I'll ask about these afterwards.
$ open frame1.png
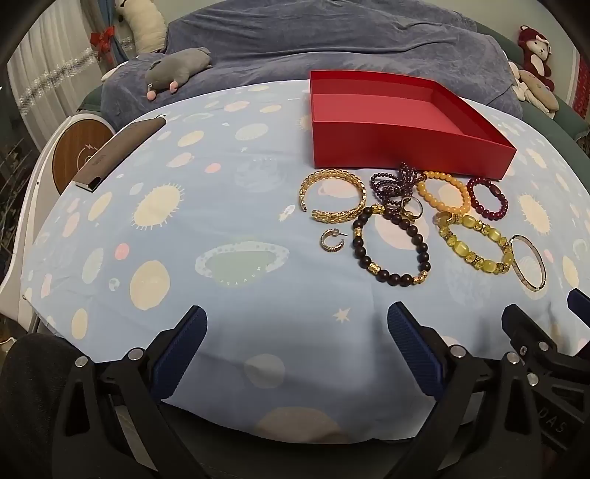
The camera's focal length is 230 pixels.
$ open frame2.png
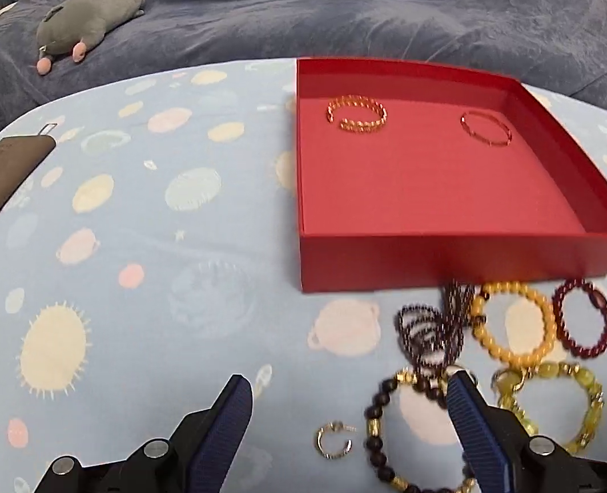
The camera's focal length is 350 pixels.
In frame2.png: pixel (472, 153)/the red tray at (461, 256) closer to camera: red tray at (461, 256)
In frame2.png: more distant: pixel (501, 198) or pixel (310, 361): pixel (501, 198)
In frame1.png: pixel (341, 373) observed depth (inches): 4.4
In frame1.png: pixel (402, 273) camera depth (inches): 5.5
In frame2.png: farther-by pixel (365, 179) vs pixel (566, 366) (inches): 4.0
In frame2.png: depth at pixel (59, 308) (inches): 7.8
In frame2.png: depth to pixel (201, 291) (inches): 8.0
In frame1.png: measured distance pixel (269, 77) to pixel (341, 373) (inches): 38.0
